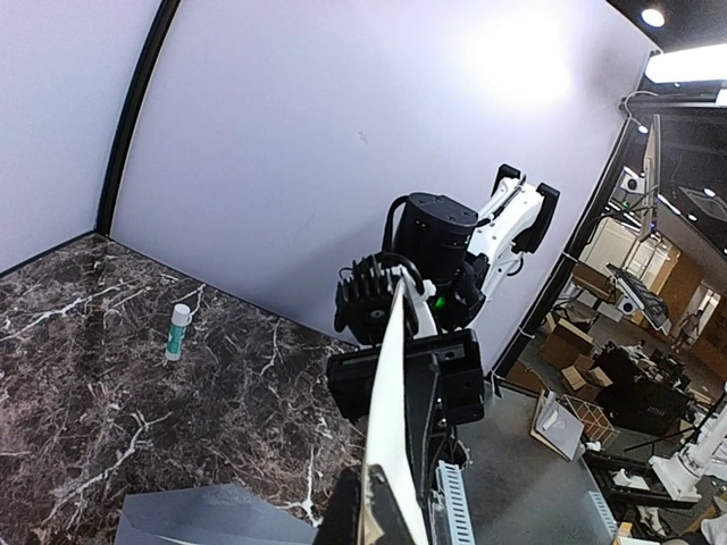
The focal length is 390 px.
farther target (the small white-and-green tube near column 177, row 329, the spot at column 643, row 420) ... spot at column 643, row 420
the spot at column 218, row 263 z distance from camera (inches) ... 33.0
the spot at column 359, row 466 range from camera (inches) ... 19.8
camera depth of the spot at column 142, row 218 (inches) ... 32.0
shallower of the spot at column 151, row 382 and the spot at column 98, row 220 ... spot at column 151, row 382
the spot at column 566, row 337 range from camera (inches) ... 135.6
